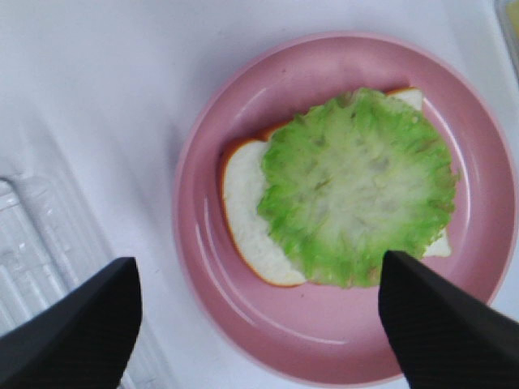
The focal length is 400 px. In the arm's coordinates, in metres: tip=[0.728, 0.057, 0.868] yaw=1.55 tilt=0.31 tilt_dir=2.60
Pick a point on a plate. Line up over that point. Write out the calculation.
Plate: at (312, 332)
Going straight down, the gripper lands at: (223, 213)
Gap right in the picture ≈ 0.061 m
Gap up in the picture ≈ -0.082 m
Picture right, in the arm's axes = (cos(yaw), sin(yaw)) = (cos(1.55), sin(1.55)) = (0.021, 1.000)
Picture up, in the arm's axes = (-sin(yaw), cos(yaw)) = (-1.000, 0.021)
Move = gap right · picture right + gap up · picture up = 0.061 · (0.021, 1.000) + (-0.082) · (-1.000, 0.021) = (0.083, 0.059) m
Goal = tip + move = (0.728, 0.057) + (0.083, 0.059) = (0.811, 0.116) m
Length of the move = √(0.083² + 0.059²) = 0.102 m
Lined up already (within 0.02 m)? 0.102 ≥ 0.02, so no
